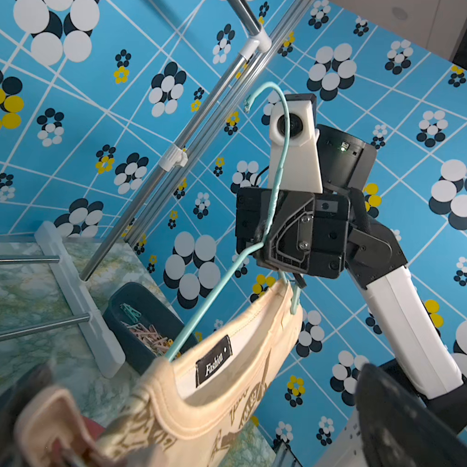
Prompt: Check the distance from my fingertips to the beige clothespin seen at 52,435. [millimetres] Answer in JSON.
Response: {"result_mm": 43}

